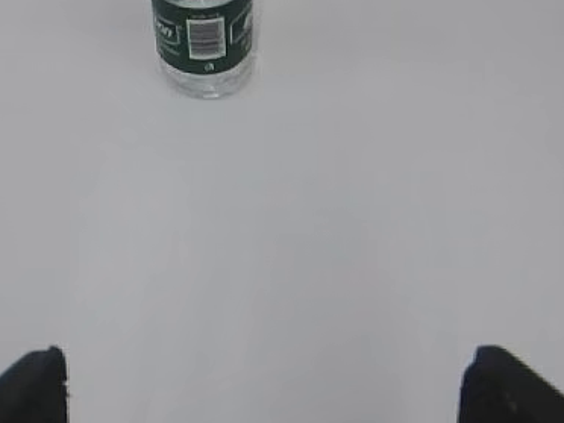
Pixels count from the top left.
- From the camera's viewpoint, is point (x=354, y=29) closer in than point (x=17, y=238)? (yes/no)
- No
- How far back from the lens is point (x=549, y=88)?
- About 0.483 m.
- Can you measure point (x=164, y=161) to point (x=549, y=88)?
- ~0.250 m
